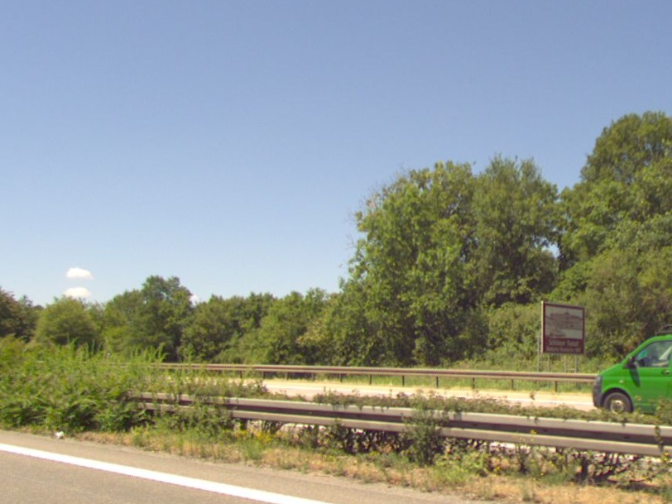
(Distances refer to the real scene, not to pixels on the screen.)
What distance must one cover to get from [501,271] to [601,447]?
1666 inches

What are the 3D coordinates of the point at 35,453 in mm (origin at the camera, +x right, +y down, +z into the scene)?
(-4386, 2909, 12620)

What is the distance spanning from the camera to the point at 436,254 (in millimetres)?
45293

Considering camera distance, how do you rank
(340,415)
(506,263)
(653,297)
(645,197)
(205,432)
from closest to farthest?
(340,415) < (205,432) < (653,297) < (645,197) < (506,263)

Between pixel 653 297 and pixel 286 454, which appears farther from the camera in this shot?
pixel 653 297

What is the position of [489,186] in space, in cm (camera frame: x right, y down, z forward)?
(997, -410, 5307)

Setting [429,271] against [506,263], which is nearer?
[429,271]

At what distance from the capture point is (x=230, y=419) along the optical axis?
12.9 metres

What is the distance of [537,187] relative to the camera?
52.0m

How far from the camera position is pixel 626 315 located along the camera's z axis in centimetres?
3374

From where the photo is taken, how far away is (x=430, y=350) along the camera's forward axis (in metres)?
43.4

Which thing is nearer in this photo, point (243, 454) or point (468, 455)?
point (468, 455)

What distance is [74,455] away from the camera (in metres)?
12.1

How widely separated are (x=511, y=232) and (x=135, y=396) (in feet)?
123

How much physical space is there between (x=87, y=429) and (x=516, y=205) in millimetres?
37340

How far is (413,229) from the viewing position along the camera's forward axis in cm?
4678

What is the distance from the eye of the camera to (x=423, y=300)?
46.1m

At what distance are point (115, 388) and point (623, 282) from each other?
2327cm

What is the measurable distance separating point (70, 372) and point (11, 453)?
4554 mm

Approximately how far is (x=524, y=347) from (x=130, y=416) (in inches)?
1114

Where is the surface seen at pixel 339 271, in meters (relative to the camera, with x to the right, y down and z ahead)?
(0.39, 1.35, 56.91)

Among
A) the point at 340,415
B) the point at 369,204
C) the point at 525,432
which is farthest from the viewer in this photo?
the point at 369,204

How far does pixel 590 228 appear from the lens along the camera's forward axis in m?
43.6
